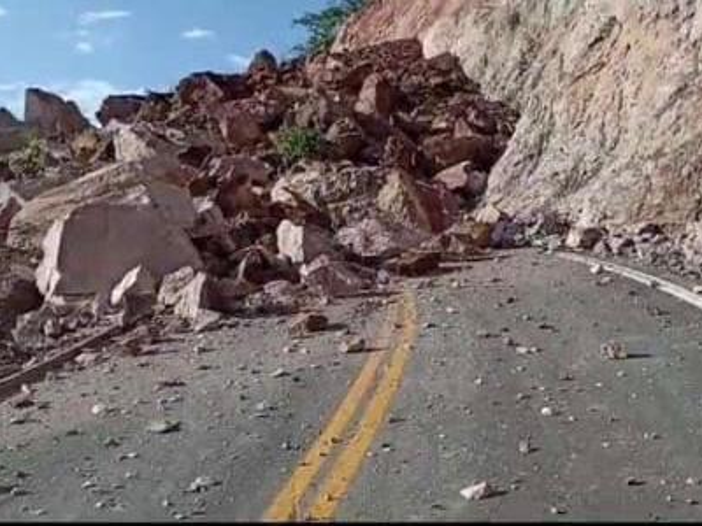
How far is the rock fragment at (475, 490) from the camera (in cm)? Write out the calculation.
Edges: (462, 497), (492, 485)
Real size ~ 13.6 cm
Apparent size = sqrt((492 - 462)**2 + (497 - 485)**2) = 32 px
Focal length ~ 1340 px
Distance = focal length * real size / apparent size = 1340 * 13.6 / 32 = 569.5 cm
